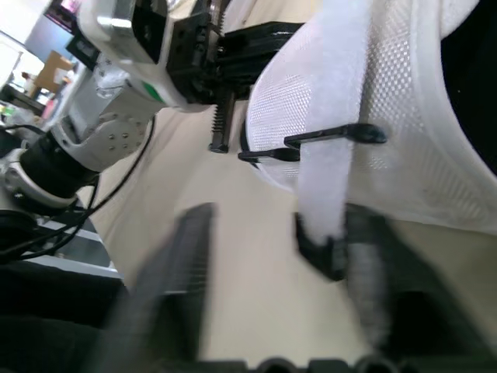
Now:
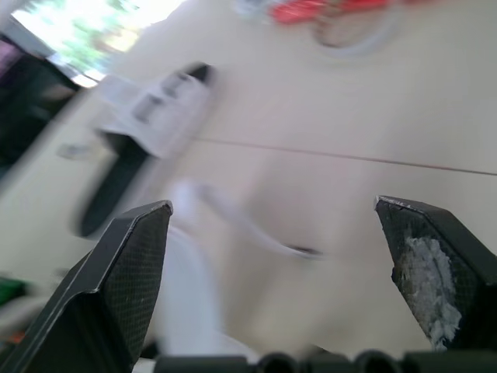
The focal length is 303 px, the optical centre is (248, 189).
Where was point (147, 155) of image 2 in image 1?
out of view
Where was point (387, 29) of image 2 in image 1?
out of view
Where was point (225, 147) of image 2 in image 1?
out of view
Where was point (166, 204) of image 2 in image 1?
on the gripper
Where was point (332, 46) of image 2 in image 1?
out of view
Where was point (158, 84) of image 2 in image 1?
out of view
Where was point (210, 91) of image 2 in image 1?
out of view
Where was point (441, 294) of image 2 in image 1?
on the gripper
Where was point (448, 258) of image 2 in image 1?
on the gripper
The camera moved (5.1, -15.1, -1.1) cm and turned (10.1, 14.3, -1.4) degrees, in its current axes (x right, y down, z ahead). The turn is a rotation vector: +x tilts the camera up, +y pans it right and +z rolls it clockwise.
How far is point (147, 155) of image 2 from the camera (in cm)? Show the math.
Match in image 1: out of view, so can't triangulate
Depth: about 33.4 cm
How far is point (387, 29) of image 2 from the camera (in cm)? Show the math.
Match in image 1: out of view, so can't triangulate
Depth: about 27.5 cm
